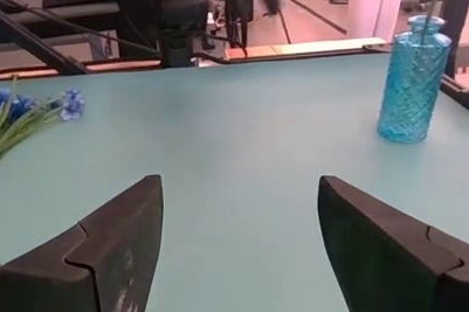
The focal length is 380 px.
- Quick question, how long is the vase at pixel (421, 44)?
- Approximately 129 mm.
